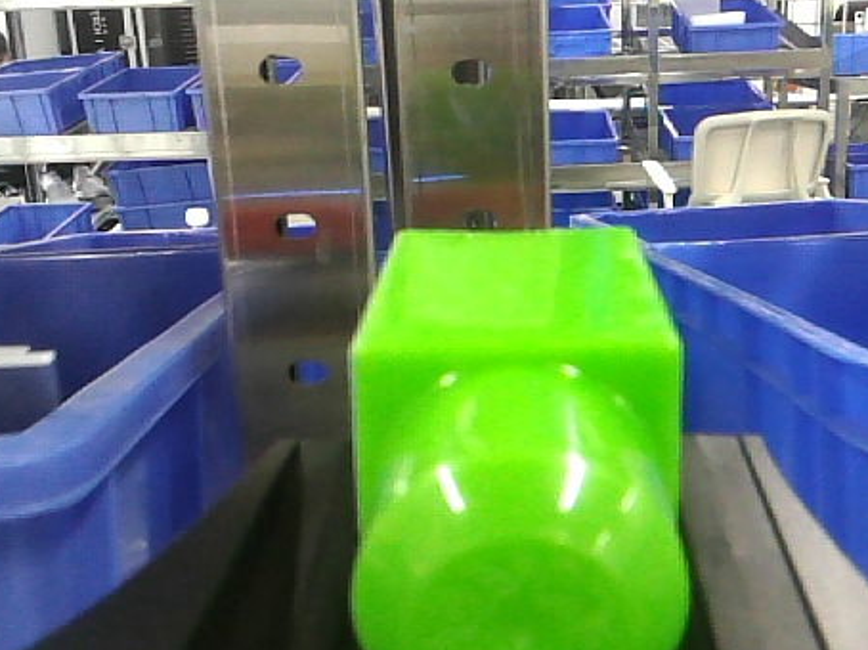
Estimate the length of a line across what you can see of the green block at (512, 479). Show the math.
True size ≈ 3.3 cm
Endpoints: (356, 479), (679, 479)
Size in the image = 679 − 356 = 323 px
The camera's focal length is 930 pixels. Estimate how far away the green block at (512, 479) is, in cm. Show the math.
Distance from the camera = focal length × true size ÷ size in the image = 930 × 3.3 ÷ 323 = 9.5 cm
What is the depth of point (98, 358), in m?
0.640
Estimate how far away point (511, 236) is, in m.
0.119
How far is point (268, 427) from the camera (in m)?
0.299
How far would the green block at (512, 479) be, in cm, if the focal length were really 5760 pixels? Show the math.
Distance from the camera = focal length × true size ÷ size in the image = 5760 × 3.3 ÷ 323 = 58.8 cm
